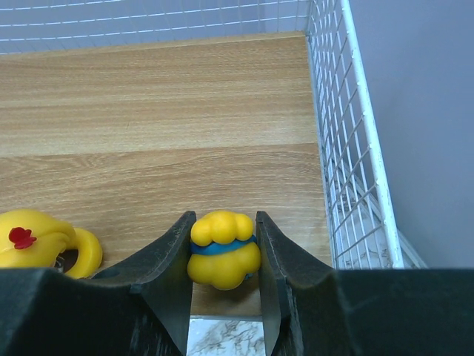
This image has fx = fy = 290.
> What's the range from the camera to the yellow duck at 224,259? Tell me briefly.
It's about 4.1 in away.
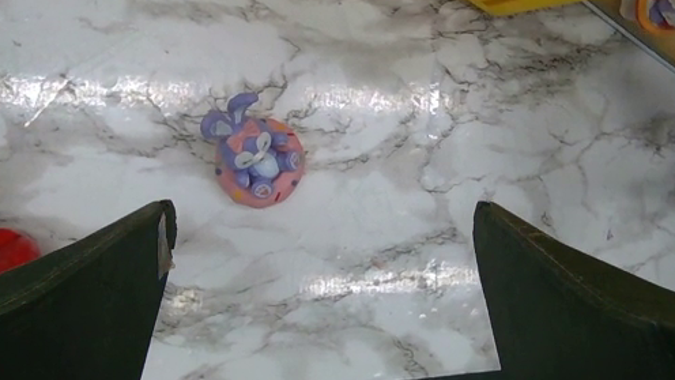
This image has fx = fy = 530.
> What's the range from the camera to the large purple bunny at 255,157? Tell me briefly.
It's about 13.3 in away.
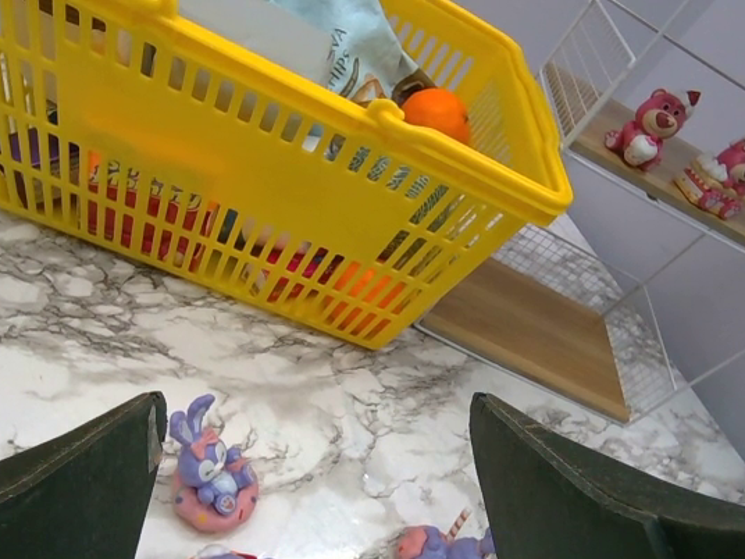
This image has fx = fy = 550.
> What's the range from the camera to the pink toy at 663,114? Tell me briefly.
It's about 16.9 in away.
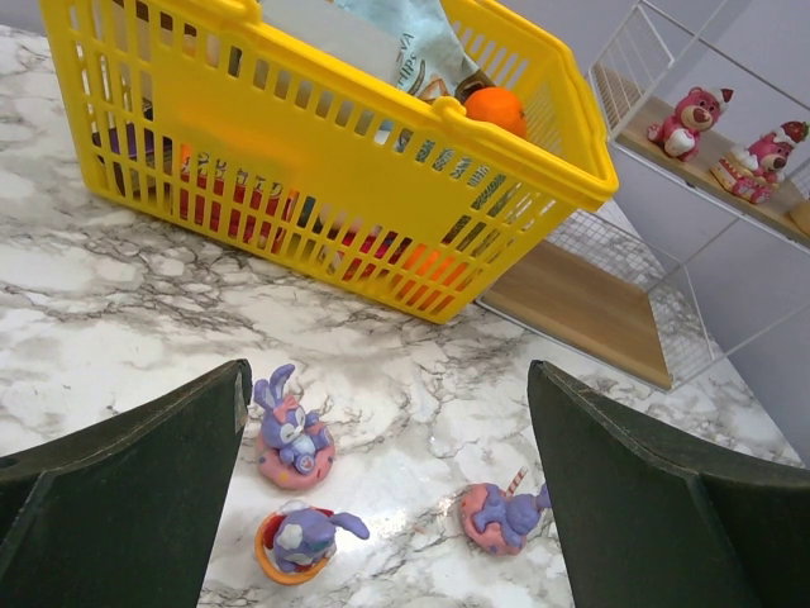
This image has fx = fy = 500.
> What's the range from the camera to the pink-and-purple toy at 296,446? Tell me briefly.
It's about 14.6 in away.
